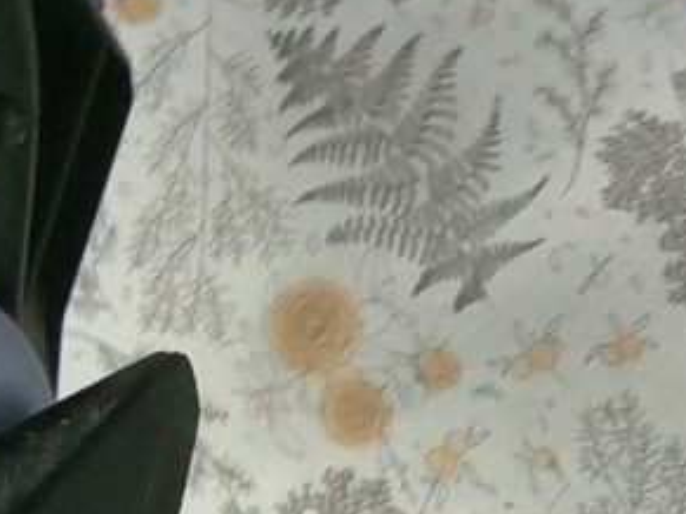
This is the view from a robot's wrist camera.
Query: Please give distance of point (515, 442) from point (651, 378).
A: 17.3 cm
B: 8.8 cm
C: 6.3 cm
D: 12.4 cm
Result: C
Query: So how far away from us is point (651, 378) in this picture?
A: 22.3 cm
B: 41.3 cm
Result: B
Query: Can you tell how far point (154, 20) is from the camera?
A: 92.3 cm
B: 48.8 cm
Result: B
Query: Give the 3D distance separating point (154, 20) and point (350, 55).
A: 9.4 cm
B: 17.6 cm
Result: A
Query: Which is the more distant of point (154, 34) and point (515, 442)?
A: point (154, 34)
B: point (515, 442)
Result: A
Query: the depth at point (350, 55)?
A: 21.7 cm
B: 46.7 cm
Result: B
